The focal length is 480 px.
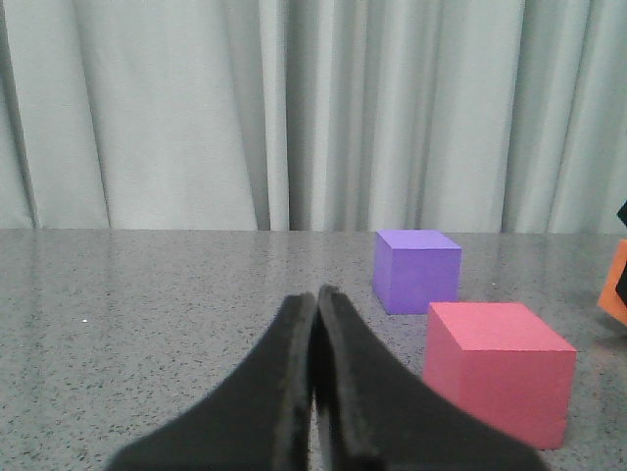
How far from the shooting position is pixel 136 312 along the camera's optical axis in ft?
1.339

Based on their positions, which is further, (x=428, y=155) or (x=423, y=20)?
(x=428, y=155)

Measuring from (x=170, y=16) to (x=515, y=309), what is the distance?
1.738 feet

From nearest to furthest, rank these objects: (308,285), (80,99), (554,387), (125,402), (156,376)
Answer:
(554,387) < (125,402) < (156,376) < (308,285) < (80,99)

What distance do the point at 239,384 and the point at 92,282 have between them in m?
0.447

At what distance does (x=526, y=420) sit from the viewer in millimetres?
253

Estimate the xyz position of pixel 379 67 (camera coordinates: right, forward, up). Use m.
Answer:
(0.088, 0.651, 0.198)

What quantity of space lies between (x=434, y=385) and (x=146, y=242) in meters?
0.427

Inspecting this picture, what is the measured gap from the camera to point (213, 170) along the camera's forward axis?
0.652m

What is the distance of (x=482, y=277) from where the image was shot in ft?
1.695

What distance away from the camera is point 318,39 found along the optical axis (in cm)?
62.7

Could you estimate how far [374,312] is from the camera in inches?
16.55

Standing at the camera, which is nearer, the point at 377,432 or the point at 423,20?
the point at 377,432

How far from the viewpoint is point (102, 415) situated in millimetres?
277

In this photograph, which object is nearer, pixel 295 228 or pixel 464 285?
pixel 464 285

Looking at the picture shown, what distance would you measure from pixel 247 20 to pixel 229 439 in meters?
0.630

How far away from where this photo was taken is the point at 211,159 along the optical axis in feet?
2.126

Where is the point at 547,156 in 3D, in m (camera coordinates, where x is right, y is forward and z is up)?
(0.328, 0.681, 0.080)

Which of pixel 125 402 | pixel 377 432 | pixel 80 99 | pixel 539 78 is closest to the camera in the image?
pixel 377 432

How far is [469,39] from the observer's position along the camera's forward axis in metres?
0.644

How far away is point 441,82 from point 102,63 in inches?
17.72

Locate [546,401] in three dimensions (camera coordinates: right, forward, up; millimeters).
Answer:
(120, 251, -97)

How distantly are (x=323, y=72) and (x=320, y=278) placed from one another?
28.6 centimetres
